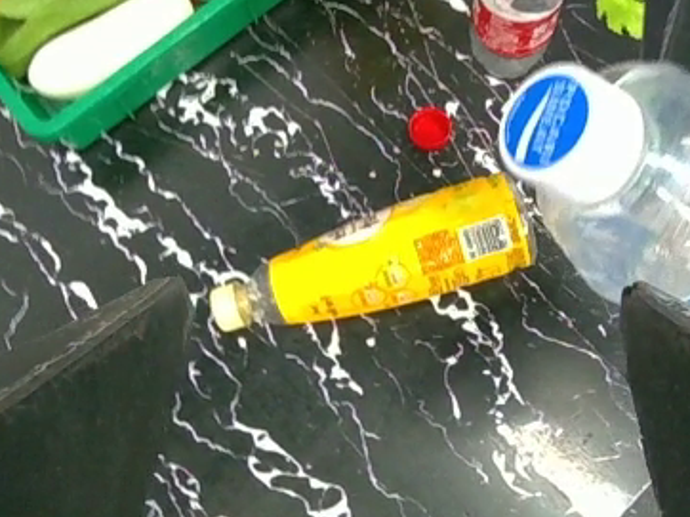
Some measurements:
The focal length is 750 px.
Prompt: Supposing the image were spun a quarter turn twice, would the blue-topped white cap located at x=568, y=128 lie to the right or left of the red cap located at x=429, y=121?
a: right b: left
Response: b

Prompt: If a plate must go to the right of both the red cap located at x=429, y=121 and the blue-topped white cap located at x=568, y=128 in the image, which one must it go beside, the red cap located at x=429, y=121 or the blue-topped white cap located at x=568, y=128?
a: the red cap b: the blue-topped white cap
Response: b

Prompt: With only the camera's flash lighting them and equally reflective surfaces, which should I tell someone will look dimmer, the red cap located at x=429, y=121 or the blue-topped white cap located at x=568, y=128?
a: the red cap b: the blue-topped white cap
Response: a

